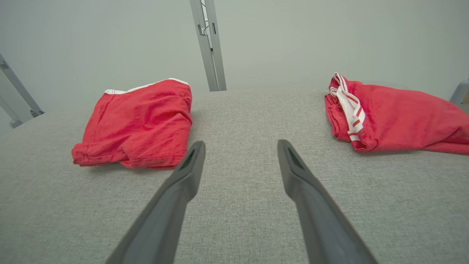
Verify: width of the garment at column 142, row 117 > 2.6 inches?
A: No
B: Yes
B
